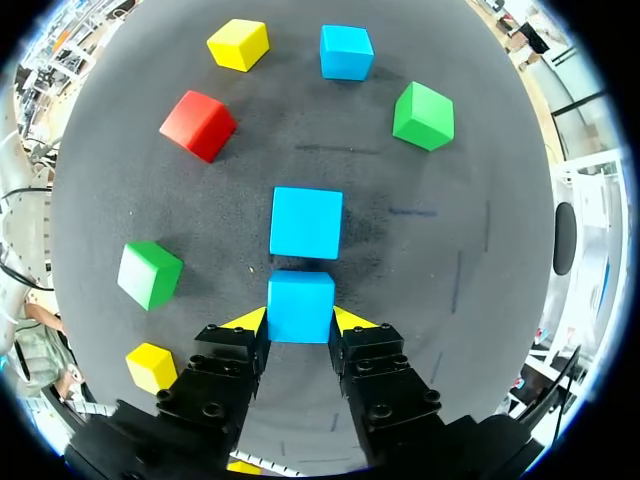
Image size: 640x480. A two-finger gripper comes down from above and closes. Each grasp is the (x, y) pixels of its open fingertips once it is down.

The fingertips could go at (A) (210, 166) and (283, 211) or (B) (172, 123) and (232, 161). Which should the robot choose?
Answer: B

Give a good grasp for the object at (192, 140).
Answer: [[173, 163], [229, 97]]

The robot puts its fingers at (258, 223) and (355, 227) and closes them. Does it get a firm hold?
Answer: Yes

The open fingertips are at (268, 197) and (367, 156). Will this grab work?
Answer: No

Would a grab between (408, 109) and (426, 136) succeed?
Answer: No

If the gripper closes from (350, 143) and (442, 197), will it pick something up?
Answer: No

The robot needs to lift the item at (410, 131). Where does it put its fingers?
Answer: [[373, 96], [455, 149]]

